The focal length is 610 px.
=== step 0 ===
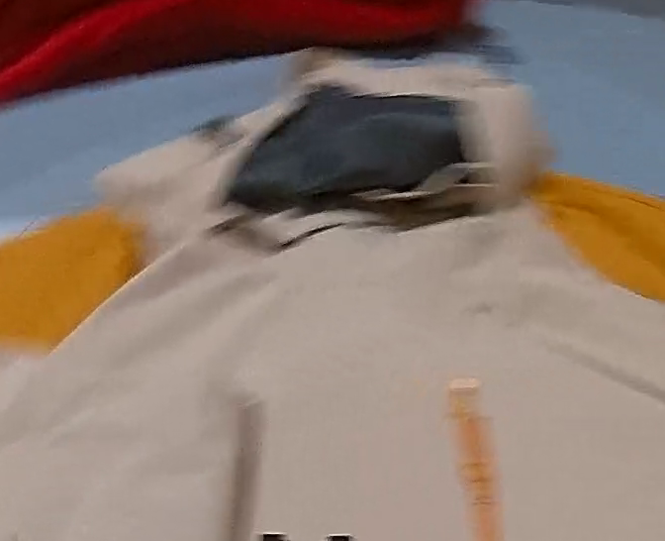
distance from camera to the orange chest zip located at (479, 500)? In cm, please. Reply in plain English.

It's roughly 20.0 cm from the lens.

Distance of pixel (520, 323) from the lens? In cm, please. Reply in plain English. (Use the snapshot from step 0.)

It's roughly 26.7 cm from the lens.

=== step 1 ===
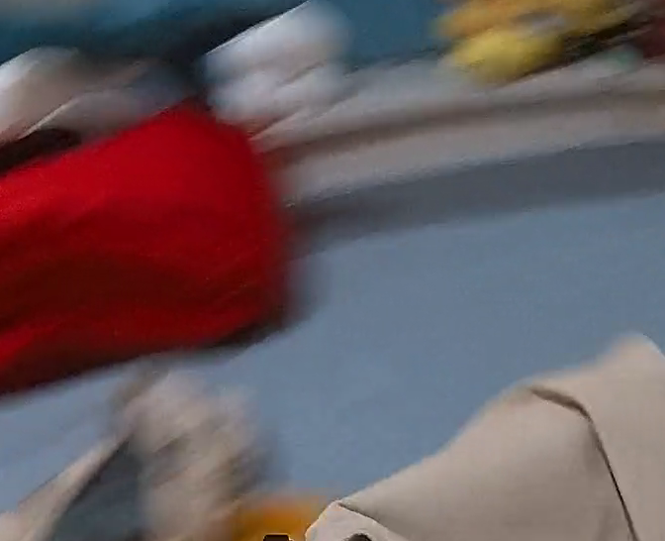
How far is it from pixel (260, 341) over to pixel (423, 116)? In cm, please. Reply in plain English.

It's about 54.5 cm.

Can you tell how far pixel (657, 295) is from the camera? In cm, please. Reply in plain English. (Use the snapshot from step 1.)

That's 57.8 cm.

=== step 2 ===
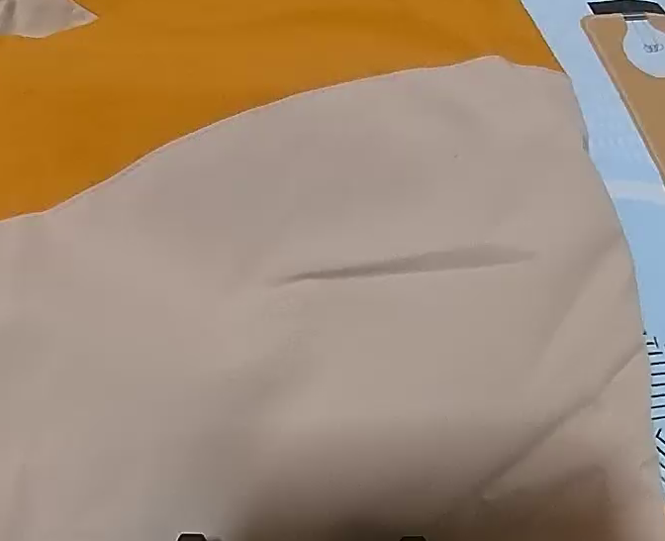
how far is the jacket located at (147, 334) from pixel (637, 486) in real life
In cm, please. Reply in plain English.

11.1 cm or so.

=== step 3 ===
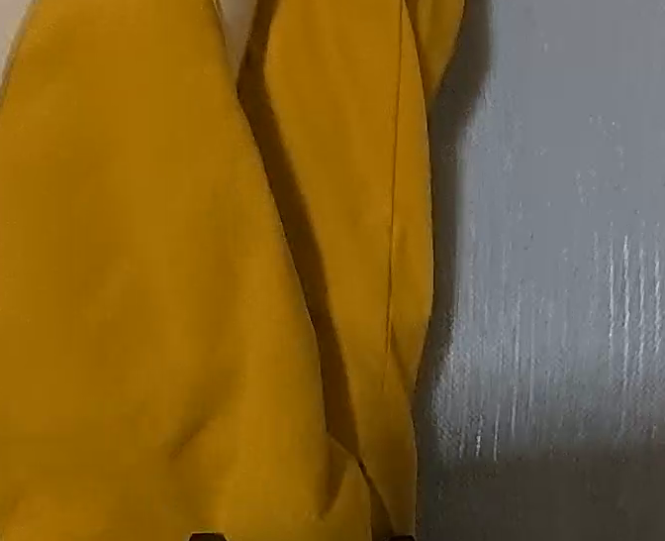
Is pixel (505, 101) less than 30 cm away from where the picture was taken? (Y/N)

Y

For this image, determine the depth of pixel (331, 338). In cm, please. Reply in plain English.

11.0 cm or so.

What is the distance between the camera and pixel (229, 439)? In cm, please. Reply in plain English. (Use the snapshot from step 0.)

Close to 22.5 cm.

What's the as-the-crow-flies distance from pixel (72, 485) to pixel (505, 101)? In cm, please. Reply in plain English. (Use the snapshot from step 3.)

13.0 cm

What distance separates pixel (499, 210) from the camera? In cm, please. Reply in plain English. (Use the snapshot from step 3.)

Somewhere near 13.7 cm.

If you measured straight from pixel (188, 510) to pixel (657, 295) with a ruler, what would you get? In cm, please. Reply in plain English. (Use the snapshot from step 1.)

Estimated: 50.4 cm.

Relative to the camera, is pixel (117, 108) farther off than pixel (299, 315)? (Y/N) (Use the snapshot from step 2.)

Y

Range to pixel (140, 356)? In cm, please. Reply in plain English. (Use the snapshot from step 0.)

Approximately 26.0 cm.

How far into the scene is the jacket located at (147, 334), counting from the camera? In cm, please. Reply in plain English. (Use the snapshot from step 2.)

Close to 12.7 cm.

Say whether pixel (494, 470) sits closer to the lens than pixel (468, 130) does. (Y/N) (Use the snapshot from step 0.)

Y

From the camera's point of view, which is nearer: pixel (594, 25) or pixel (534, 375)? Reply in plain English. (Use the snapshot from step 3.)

The nearer one is pixel (534, 375).

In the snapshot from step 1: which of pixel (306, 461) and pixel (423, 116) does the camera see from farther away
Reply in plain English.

Pixel (423, 116) is further away.

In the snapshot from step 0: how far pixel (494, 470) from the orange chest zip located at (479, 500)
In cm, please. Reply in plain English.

Somewhere around 1.4 cm.

